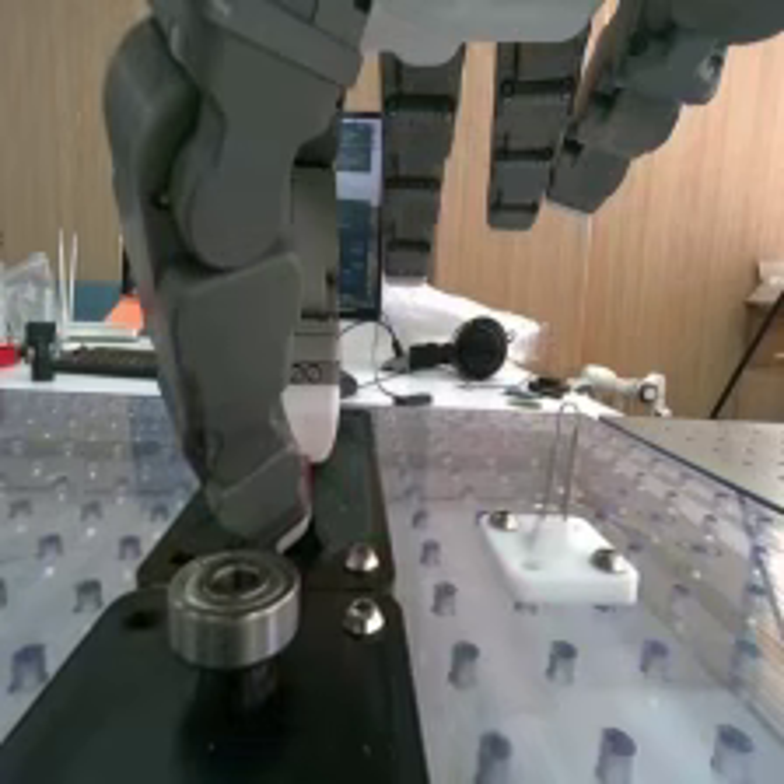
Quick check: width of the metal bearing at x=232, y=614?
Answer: I'd say 2.2 centimeters.
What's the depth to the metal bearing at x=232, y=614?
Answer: Roughly 8.1 centimeters.
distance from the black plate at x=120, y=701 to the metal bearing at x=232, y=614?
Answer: About 2.5 centimeters apart.
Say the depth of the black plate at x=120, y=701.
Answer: Around 8.5 centimeters.
